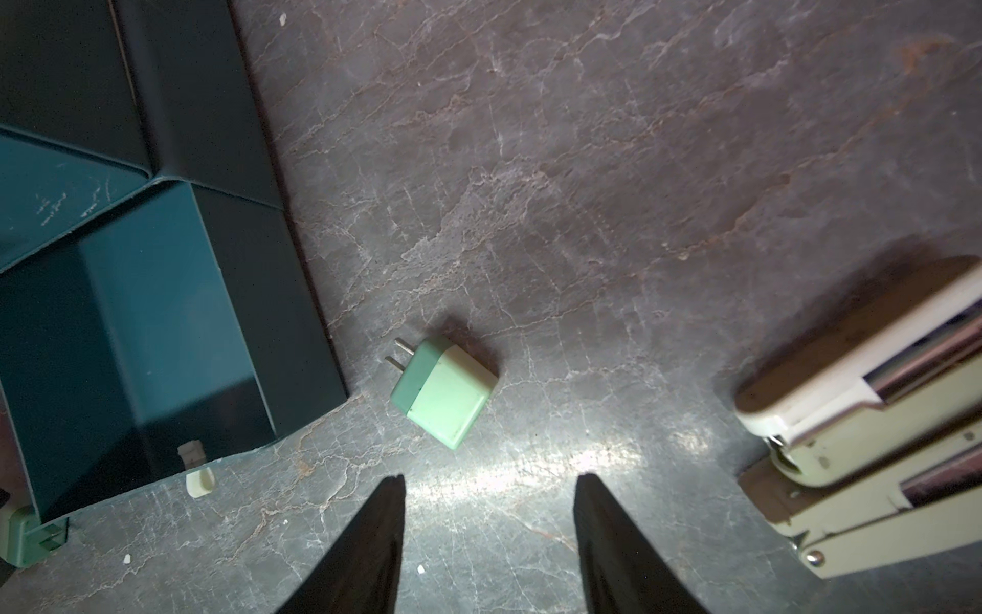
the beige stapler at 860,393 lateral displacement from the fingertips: 6.0 inches to the right
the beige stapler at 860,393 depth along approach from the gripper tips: 1.9 inches
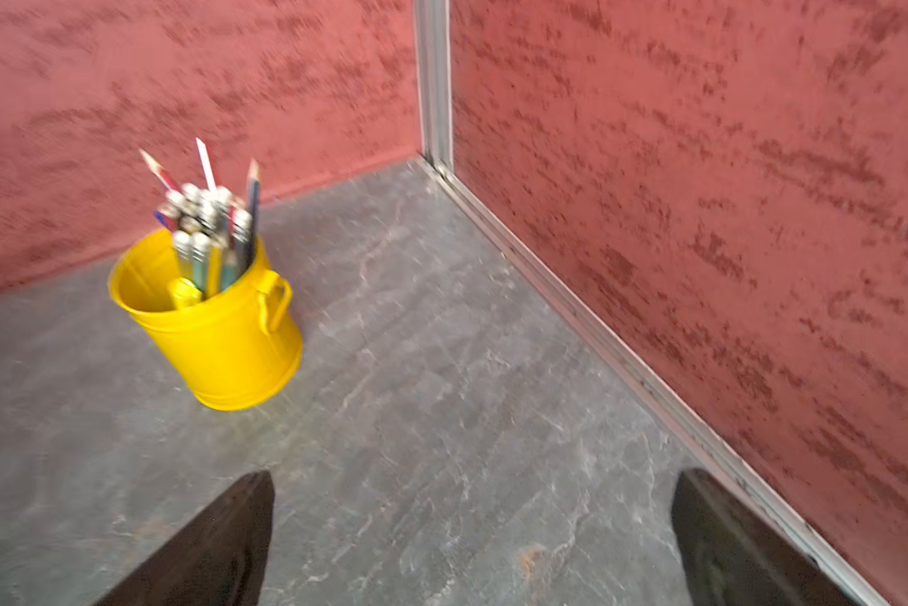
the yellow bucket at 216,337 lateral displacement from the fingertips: 6.9 inches to the left
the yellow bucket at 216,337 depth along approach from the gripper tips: 6.9 inches
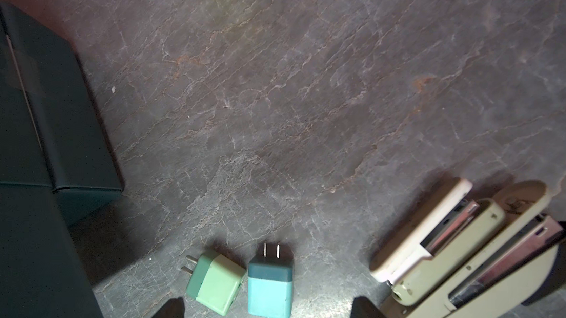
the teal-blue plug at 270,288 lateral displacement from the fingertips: 0.2 inches to the right
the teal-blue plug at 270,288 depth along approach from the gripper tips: 3.2 inches
